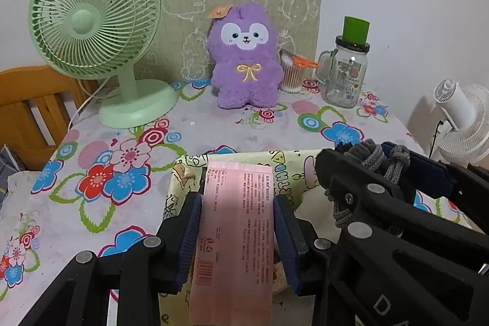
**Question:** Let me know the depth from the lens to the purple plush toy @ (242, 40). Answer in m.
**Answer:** Estimated at 0.400 m.

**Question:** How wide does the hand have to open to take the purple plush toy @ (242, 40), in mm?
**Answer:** About 117 mm.

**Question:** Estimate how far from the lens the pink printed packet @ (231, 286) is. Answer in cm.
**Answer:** Roughly 9.3 cm from the viewpoint.

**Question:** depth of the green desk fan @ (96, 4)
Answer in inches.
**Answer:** Around 8.7 in.

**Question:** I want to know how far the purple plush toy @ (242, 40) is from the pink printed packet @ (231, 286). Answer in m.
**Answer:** Best guess: 0.397 m.

